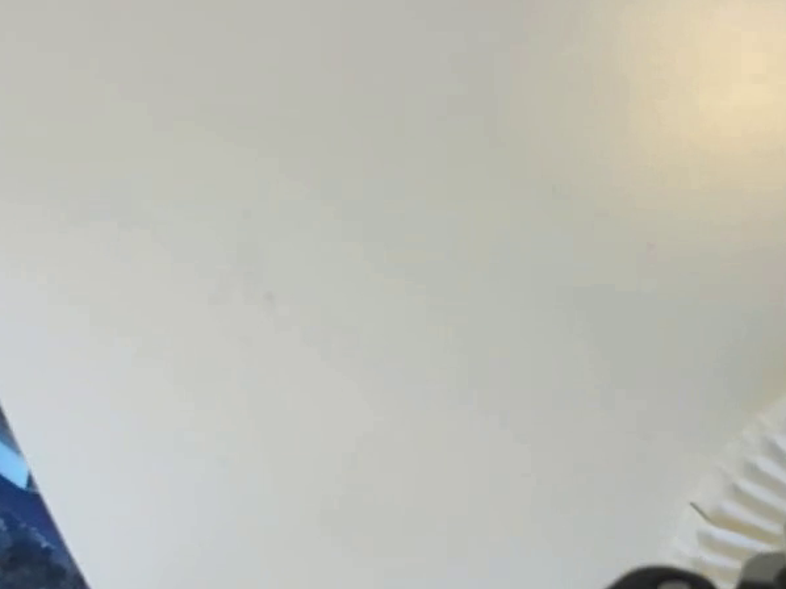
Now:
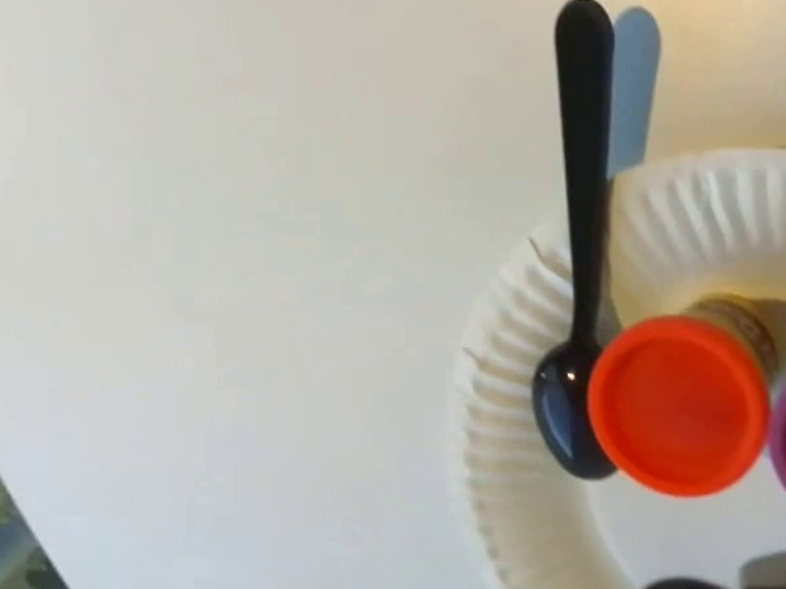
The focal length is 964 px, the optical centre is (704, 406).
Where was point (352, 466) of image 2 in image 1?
out of view
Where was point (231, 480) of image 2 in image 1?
out of view
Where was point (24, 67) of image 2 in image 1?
[202, 476]
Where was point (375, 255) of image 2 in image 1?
[548, 553]
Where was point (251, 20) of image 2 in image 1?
[375, 373]
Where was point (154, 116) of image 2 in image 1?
[318, 485]
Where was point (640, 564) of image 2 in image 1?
out of view
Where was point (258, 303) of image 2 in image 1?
out of view
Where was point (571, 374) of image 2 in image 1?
out of view
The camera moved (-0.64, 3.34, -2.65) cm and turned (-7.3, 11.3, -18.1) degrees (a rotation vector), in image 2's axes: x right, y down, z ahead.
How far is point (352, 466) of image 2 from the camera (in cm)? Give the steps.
Match in image 1: out of view, so can't triangulate
Depth ≈ 37.3 cm
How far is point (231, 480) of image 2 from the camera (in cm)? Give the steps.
Match in image 1: out of view, so can't triangulate
Depth ≈ 39.4 cm
